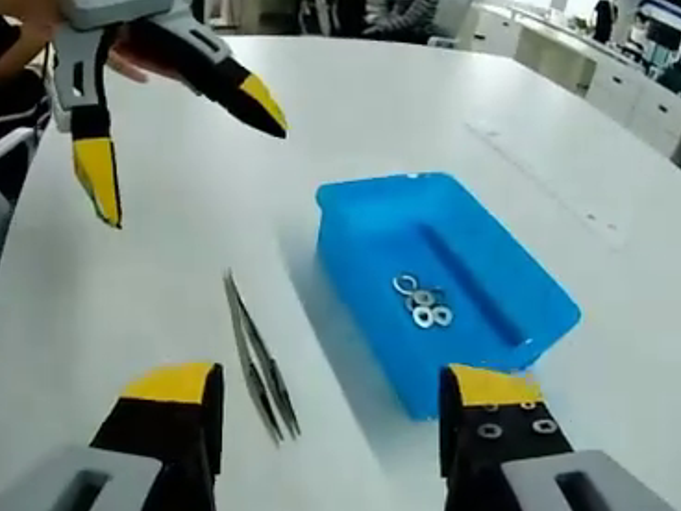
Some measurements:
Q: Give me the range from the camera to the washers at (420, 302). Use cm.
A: 26.6cm
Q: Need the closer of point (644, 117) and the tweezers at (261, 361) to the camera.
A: the tweezers at (261, 361)
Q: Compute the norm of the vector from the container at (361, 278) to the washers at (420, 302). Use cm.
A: 5.6cm
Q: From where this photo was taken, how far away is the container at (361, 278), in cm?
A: 23.5cm
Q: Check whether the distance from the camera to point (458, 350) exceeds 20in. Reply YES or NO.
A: NO
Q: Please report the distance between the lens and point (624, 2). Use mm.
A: 4195mm
